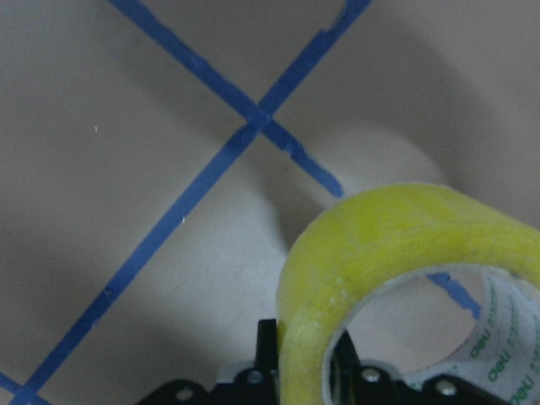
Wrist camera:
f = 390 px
Input: Do you think the point at (388, 339) or the point at (425, 187) is closer to the camera?
Output: point at (425, 187)
Input: At what distance from the camera does the point at (522, 186) appear in inches? Leave out the unit.
Output: 8.7
Input: From this vantage point, how far off is the point at (442, 292) in inches? Leave out the unit.
Output: 9.5
